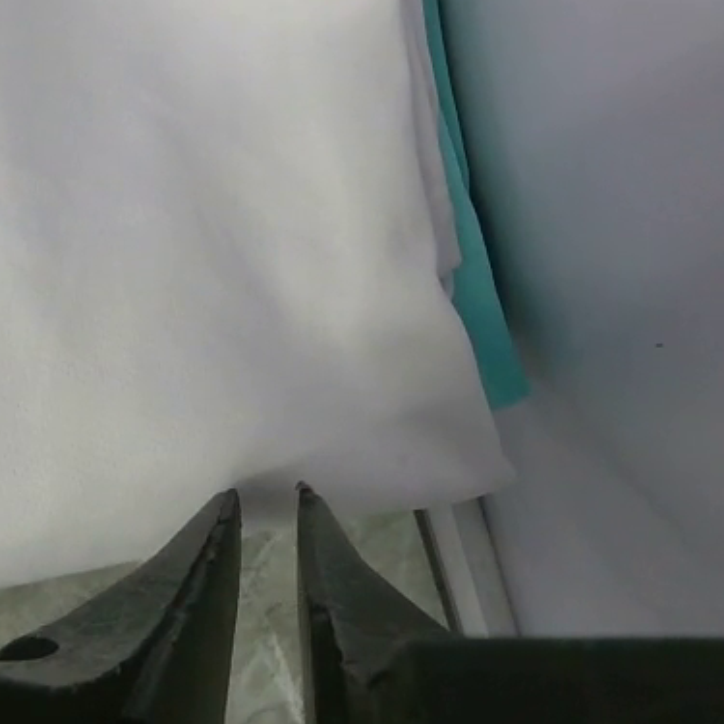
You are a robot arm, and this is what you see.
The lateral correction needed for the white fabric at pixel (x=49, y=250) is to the left.
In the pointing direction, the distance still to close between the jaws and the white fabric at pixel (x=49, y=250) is 45 millimetres.
